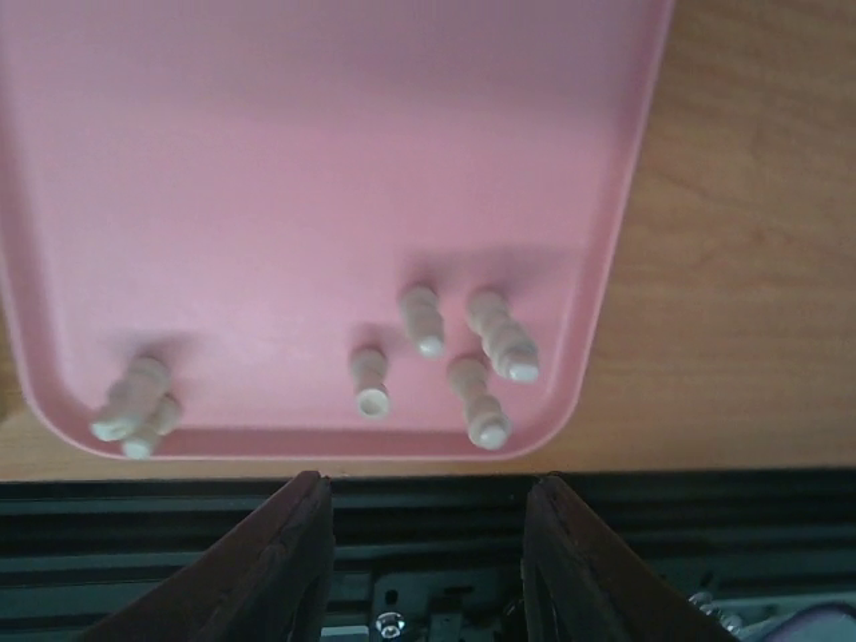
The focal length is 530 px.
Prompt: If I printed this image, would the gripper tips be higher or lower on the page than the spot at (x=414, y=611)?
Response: Higher.

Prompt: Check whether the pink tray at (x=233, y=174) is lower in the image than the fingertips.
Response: No.

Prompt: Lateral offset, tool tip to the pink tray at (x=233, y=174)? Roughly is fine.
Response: 3 inches to the left.

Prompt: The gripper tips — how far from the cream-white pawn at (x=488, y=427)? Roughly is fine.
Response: 4 inches.

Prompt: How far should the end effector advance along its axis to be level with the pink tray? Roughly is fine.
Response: 5 inches.

